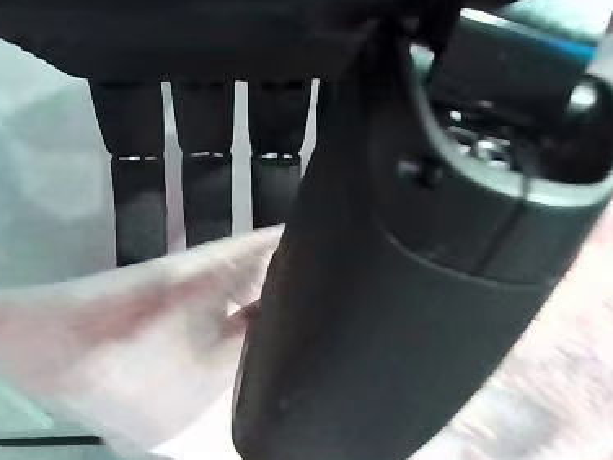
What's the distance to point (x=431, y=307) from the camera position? Maybe 6 centimeters.
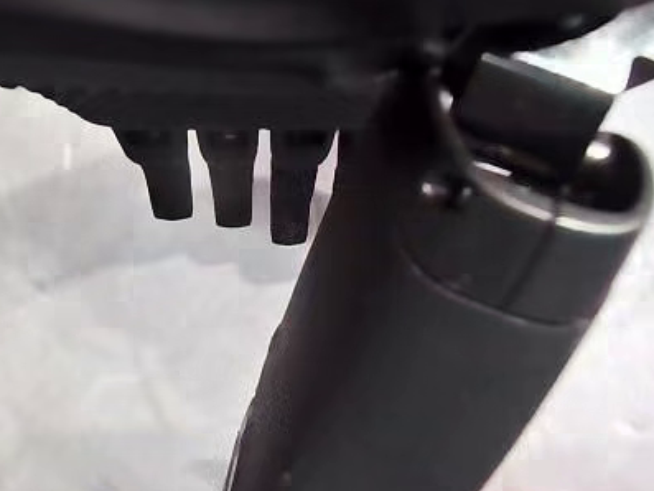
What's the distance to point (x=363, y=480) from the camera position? Maybe 7 centimeters.
